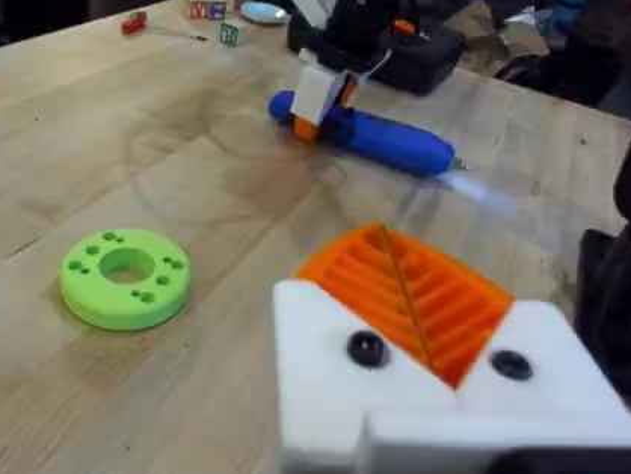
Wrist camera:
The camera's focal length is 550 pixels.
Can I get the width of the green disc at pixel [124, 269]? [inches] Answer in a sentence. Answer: Measured across, the green disc at pixel [124, 269] comes to 3.4 in.
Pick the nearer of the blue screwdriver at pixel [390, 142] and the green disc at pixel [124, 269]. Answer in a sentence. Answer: Between the blue screwdriver at pixel [390, 142] and the green disc at pixel [124, 269], the one closer to the camera is the green disc.
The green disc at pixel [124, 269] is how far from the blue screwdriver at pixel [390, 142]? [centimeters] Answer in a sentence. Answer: Measured in 3D, the distance from the blue screwdriver at pixel [390, 142] to the green disc at pixel [124, 269] is 31.3 cm.
